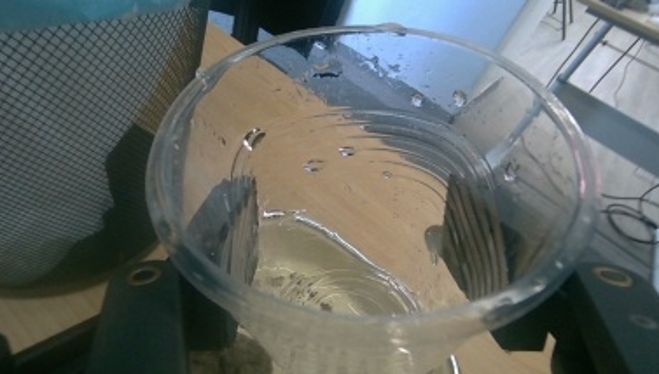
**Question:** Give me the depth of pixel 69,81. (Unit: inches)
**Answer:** 6.8 in

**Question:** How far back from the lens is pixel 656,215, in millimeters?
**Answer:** 1729 mm

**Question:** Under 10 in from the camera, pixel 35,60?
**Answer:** Yes

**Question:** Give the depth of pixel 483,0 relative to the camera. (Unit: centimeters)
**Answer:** 148.1 cm

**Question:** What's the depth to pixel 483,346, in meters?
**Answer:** 0.337 m

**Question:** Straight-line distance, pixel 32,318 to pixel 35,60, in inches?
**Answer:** 7.5 in

